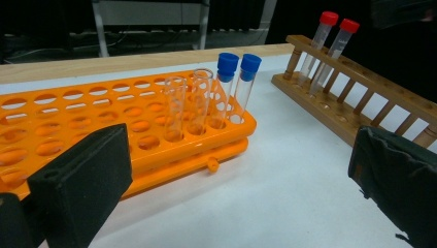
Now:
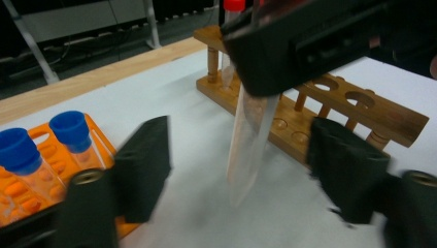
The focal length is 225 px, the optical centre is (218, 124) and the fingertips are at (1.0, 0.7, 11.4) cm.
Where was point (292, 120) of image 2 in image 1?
[351, 118]
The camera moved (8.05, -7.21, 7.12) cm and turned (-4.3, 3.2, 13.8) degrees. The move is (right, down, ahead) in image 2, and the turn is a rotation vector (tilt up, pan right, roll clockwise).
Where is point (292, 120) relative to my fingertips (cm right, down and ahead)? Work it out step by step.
Same point in image 1: (351, 118)
Lens distortion: small
Corrected for the turn = (351, 118) rotated by (4.3, -3.2, -13.8) degrees = (329, 72)
Parallax in y = 72 - 120 = -48 px
Pixels from centre = 72 - 124 = -52 px
Depth = (focal length * move down - pixels from centre * move ahead) / parallax = (225 * (-7.21) - (-52) * 7.12) / (-48) = (-1622.25 - (-370.24)) / (-48) = -1252.01 / (-48) = 26.1 cm
Right of the camera = (x - centre x) * depth / focal length = (292 - 218) * 26.1 / 225 = 8.6 cm
Down from the camera = (y - centre y) * depth / focal length = (120 - 124) * 26.1 / 225 = -0.5 cm
Offset = (right, down, depth) - fingertips = (8.6, -0.5, 26.1) - (1.0, 0.7, 11.4) = (7.6, -1.2, 14.7) cm
Between the fingers? no
